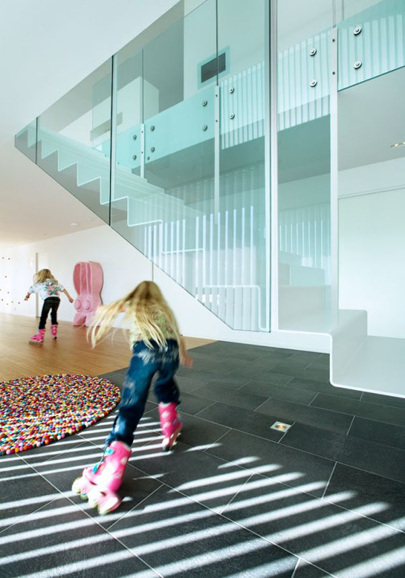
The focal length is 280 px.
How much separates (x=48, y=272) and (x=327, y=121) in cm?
562

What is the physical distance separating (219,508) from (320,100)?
9.50 ft

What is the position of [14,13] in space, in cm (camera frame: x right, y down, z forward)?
(-141, -207, 213)

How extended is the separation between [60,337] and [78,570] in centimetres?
568

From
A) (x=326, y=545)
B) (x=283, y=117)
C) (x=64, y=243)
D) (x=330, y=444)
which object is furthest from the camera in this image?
(x=64, y=243)

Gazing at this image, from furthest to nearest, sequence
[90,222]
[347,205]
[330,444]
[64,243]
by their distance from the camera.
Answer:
[64,243]
[90,222]
[347,205]
[330,444]

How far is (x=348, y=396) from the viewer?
275cm

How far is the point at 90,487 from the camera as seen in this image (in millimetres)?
1369

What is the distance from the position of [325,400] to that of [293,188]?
1924mm

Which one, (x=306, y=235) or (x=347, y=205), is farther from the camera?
(x=347, y=205)

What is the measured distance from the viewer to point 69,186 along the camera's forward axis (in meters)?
3.40

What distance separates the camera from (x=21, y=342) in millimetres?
5414

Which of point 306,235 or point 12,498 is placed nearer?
point 12,498

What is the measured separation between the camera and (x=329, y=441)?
6.28 feet

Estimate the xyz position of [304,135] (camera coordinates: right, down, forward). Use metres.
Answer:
(0.80, -1.21, 2.24)

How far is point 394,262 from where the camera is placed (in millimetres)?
4367

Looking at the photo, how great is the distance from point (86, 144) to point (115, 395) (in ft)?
9.22

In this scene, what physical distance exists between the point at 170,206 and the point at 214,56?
1.35 meters

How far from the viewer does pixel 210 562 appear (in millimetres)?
1057

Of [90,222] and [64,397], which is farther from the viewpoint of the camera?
[90,222]

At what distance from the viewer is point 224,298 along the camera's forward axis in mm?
2031

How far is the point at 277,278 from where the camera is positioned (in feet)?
6.46

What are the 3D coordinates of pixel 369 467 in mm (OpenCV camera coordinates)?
(955, 1019, 1626)
